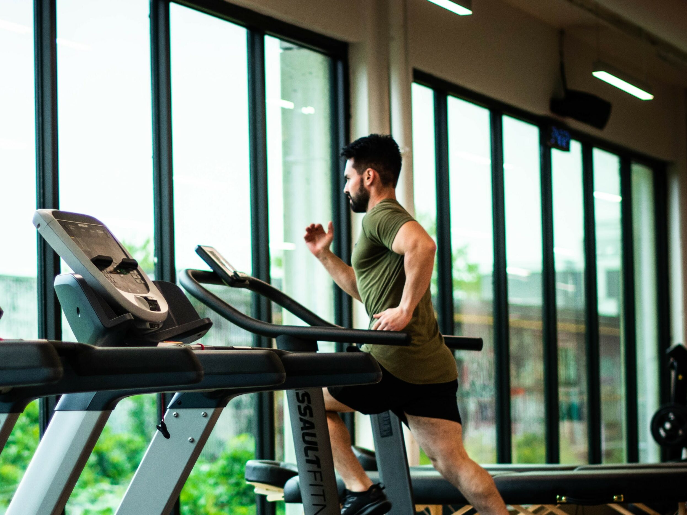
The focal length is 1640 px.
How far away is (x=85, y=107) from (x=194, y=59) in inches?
41.8

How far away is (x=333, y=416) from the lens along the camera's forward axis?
16.5ft

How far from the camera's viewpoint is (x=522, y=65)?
37.3 feet

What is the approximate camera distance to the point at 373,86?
8.84 m

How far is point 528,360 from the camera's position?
11.5m

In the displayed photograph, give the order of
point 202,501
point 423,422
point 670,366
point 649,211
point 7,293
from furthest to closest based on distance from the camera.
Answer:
point 649,211
point 670,366
point 202,501
point 7,293
point 423,422

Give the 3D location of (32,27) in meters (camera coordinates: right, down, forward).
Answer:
(-1.19, -0.88, 6.29)

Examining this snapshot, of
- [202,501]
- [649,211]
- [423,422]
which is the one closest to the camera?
[423,422]

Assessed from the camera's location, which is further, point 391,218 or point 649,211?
point 649,211

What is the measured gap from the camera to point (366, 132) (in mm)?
8737

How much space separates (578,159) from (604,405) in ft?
6.50

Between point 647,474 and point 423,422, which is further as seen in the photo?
point 647,474

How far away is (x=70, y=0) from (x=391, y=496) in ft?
8.98

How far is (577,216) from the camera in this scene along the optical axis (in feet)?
41.9

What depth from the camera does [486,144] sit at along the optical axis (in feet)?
36.2

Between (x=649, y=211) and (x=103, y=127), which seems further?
(x=649, y=211)

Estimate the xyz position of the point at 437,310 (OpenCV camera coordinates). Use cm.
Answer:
(58, 33, 1009)

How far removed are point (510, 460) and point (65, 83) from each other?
538 cm

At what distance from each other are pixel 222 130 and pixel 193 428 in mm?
4597

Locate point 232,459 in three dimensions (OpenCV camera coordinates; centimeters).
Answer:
(-52, 95, 767)

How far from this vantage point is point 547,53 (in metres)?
11.9

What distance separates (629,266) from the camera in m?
13.9

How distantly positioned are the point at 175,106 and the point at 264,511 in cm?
205
